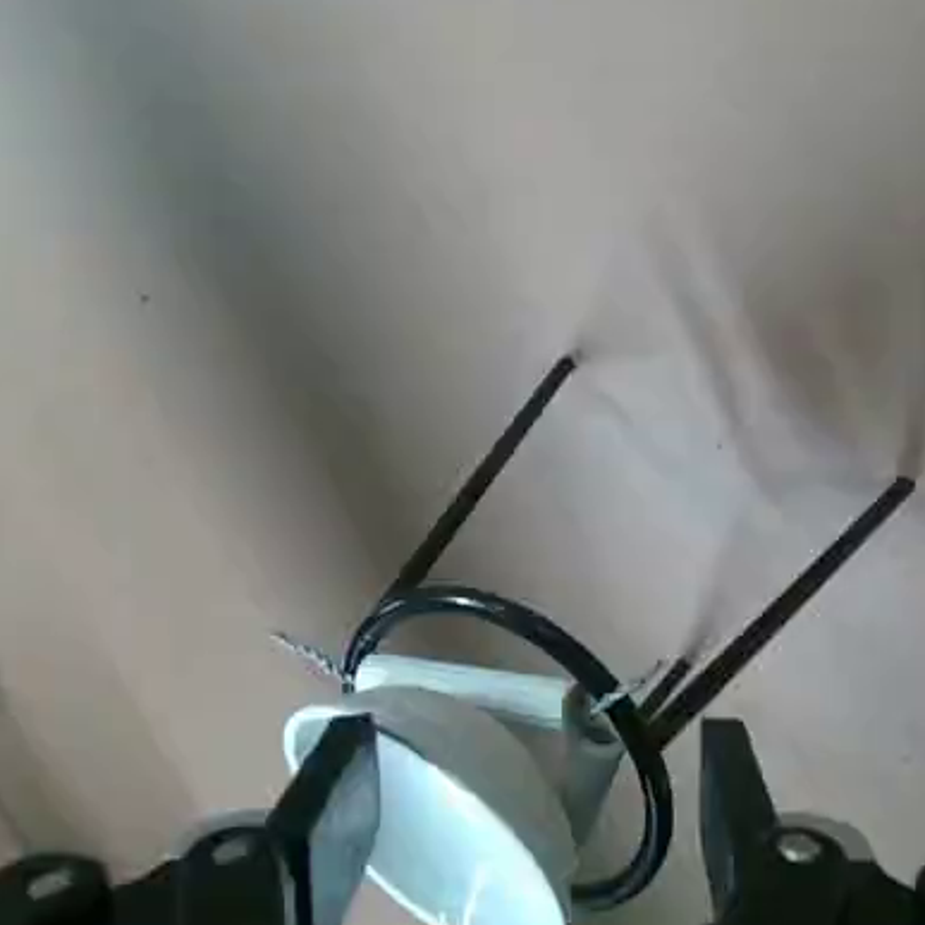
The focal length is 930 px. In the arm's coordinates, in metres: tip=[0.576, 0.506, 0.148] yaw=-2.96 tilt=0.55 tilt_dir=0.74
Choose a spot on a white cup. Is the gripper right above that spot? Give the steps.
White cup: at (452, 828)
Where the gripper would land: (791, 442)
Offset right in the picture ≈ -0.014 m
Offset up in the picture ≈ -0.016 m
Picture right, in the arm's axes = (cos(yaw), sin(yaw)) = (cos(-2.96), sin(-2.96)) = (-0.984, -0.181)
Picture up, in the arm's axes = (-sin(yaw), cos(yaw)) = (0.181, -0.984)
Move = offset right × picture right + offset up × picture up = -0.014 × (-0.984, -0.181) + (-0.016) × (0.181, -0.984) = (0.011, 0.018) m
Target = tip + move = (0.576, 0.506) + (0.011, 0.018) = (0.587, 0.524) m
Distance to move = √(0.011² + 0.018²) = 0.021 m
Lined up (within 0.02 m)? 0.021 ≥ 0.02, so no
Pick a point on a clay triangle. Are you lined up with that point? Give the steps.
Clay triangle: at (457, 684)
Where the gripper would land: (791, 442)
Offset right in the picture ≈ -0.031 m
Offset up in the picture ≈ -0.010 m
Picture right, in the arm's axes = (cos(yaw), sin(yaw)) = (cos(-2.96), sin(-2.96)) = (-0.984, -0.181)
Picture up, in the arm's axes = (-sin(yaw), cos(yaw)) = (0.181, -0.984)
Move = offset right × picture right + offset up × picture up = -0.031 × (-0.984, -0.181) + (-0.010) × (0.181, -0.984) = (0.029, 0.015) m
Target = tip + move = (0.576, 0.506) + (0.029, 0.015) = (0.605, 0.521) m
Distance to move = √(0.029² + 0.015²) = 0.033 m
Lined up (within 0.02 m)? 0.033 ≥ 0.02, so no
